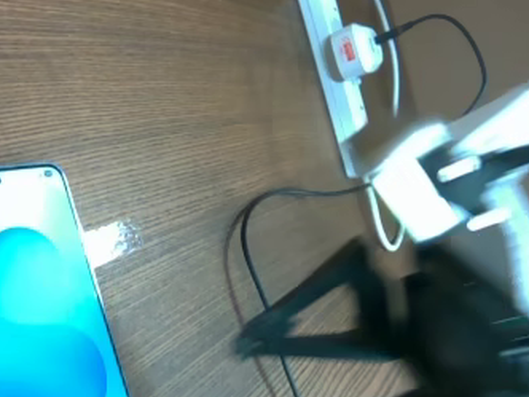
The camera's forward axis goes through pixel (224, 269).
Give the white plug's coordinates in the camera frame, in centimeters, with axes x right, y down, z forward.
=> [13.0, -21.5, 50.6]
